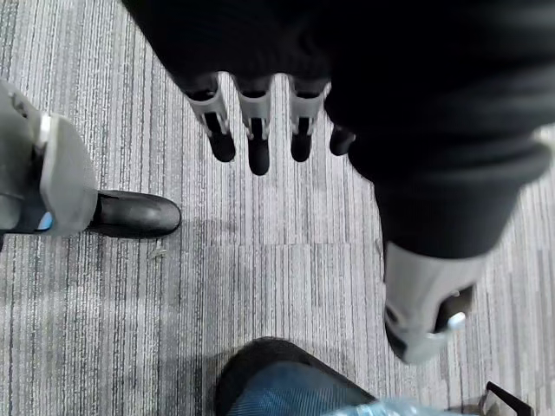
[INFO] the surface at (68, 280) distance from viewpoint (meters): 0.377
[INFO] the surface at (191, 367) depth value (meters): 0.418
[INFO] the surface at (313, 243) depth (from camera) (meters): 0.521
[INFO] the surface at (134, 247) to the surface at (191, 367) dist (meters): 0.211
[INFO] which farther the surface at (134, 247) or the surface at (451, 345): surface at (451, 345)
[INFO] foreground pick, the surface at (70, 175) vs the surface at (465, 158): surface at (465, 158)
